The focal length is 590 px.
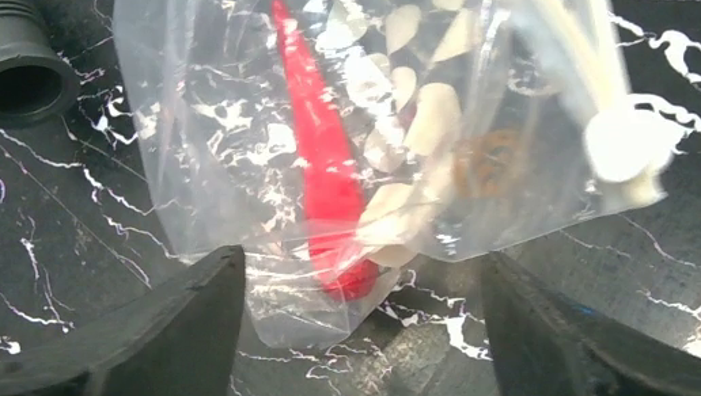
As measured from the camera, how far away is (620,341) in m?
0.087

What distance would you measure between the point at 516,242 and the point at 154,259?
0.602 ft

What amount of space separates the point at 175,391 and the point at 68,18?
1.177 ft

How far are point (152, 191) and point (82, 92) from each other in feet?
0.301

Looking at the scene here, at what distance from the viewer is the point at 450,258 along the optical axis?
273 mm

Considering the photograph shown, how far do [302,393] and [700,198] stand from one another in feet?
0.665

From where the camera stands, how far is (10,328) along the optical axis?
0.311m

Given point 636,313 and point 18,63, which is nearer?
point 636,313

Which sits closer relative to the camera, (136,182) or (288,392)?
(288,392)

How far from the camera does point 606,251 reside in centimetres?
26.2

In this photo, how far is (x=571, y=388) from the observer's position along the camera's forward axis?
8.4 cm

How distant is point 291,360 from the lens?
27.4 cm

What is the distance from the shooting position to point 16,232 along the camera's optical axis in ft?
1.089

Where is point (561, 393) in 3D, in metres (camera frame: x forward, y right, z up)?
(0.088, 0.032, -0.030)

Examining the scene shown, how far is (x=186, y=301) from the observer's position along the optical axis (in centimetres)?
10.7

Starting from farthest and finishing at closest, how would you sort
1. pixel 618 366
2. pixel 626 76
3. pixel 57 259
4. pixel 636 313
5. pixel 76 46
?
pixel 76 46
pixel 57 259
pixel 626 76
pixel 636 313
pixel 618 366

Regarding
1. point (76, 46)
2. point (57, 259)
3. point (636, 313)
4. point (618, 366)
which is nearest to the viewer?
point (618, 366)

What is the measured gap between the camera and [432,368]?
10.23 inches

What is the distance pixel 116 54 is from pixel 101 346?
0.321m

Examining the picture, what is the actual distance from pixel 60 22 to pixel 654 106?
1.186 ft

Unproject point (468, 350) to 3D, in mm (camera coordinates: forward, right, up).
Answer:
(259, 53, -68)

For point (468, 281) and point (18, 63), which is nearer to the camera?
point (468, 281)

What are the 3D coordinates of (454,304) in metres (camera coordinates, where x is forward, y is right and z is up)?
(0.268, 0.048, -0.049)
